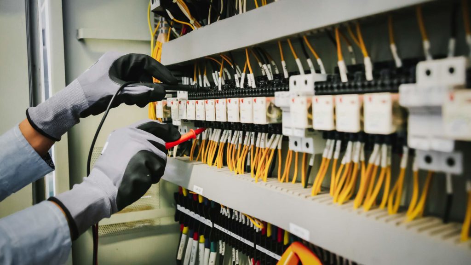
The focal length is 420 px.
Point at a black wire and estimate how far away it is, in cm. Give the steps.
Location: (448, 201)
Endpoints: (446, 223), (448, 176)
Span in pixels = sqrt((448 - 446)^2 + (223 - 176)^2) = 47 px
True span ≈ 4.2 cm
Distance from the camera = focal length * true span / span in pixels = 420 * 4.2 / 47 = 37.5 cm
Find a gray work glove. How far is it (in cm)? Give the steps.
Location: (101, 91)
Endpoints: (31, 122), (163, 66)
Span in pixels = sqrt((163 - 31)^2 + (122 - 66)^2) = 143 px
True span ≈ 19.6 cm
Distance from the camera = focal length * true span / span in pixels = 420 * 19.6 / 143 = 57.6 cm
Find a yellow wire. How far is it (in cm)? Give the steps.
Location: (422, 200)
Endpoints: (411, 220), (432, 171)
Span in pixels = sqrt((432 - 411)^2 + (220 - 171)^2) = 53 px
True span ≈ 4.9 cm
Distance from the camera = focal length * true span / span in pixels = 420 * 4.9 / 53 = 38.8 cm
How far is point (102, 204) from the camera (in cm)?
47.6
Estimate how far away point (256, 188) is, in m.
0.508
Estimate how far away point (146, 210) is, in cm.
82.7
